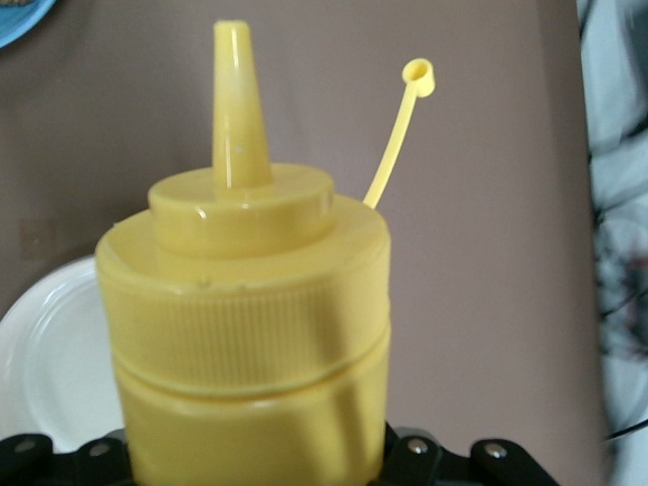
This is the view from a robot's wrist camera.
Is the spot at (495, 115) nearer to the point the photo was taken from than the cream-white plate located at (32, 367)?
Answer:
No
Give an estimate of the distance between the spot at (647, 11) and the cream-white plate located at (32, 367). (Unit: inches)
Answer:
22.2 in
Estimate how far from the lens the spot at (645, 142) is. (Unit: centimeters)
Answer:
40.9 cm
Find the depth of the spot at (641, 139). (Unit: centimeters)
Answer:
40.8 cm
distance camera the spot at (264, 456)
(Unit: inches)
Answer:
2.9 in
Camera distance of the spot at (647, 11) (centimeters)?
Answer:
37.1 cm
